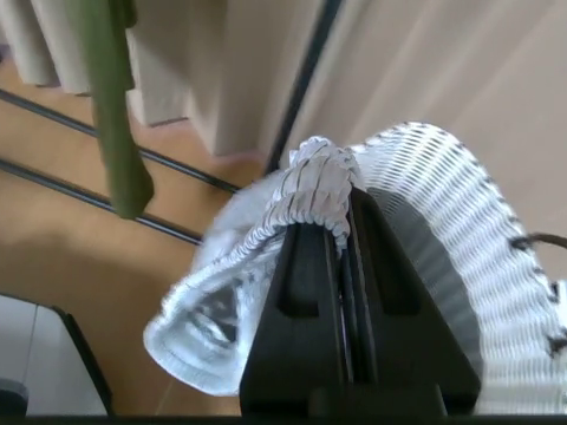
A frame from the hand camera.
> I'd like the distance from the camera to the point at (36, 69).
88 cm
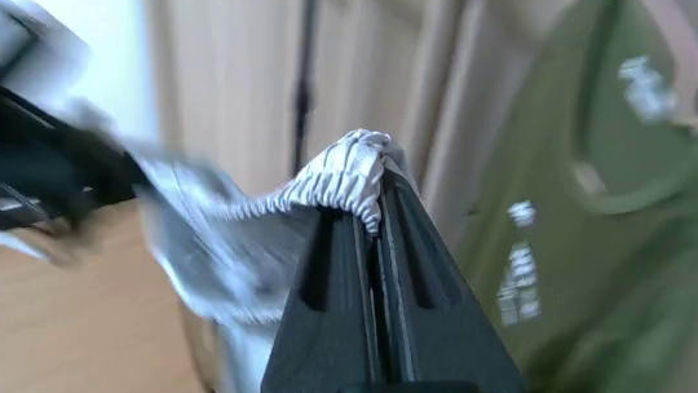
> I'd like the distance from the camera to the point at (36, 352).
109 cm
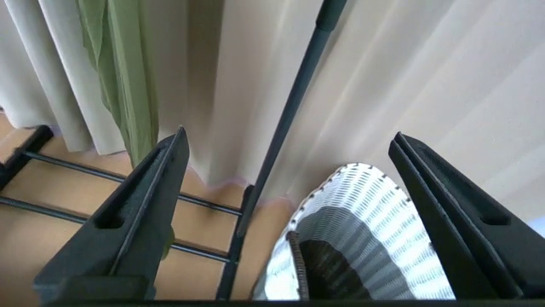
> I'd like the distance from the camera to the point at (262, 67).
60 cm
